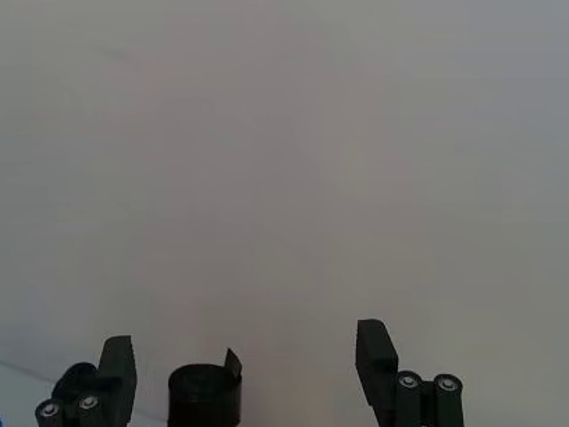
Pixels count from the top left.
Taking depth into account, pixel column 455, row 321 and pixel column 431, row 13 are 0.223 metres apart.
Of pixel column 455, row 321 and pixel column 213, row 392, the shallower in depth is pixel column 213, row 392.
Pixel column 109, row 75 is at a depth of 0.431 metres.
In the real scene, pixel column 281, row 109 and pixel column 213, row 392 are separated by 0.201 metres, point to point.
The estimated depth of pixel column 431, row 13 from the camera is 0.350 metres.
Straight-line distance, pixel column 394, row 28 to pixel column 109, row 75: 0.227 metres.
